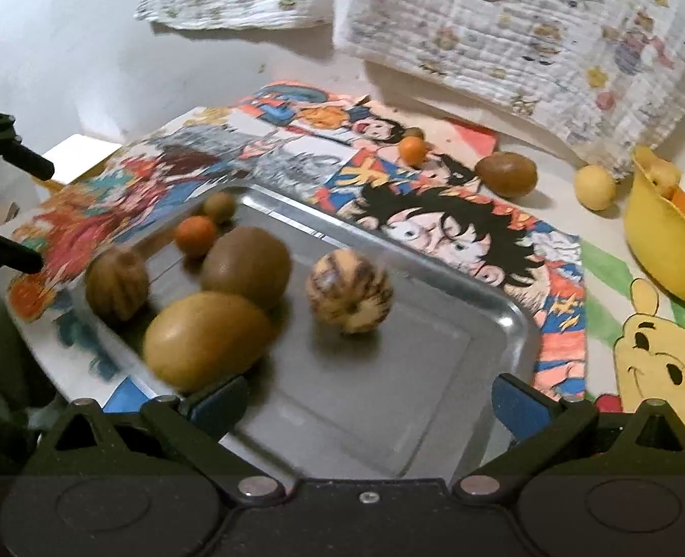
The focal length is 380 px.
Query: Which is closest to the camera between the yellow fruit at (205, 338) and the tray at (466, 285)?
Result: the yellow fruit
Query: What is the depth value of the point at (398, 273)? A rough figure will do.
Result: around 11 in
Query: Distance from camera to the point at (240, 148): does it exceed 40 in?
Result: no
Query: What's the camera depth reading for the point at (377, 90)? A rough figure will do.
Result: around 20 in
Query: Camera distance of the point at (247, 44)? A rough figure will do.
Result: around 22 in
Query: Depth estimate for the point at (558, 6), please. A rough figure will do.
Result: around 12 in
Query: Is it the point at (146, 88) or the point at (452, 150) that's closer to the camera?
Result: the point at (452, 150)
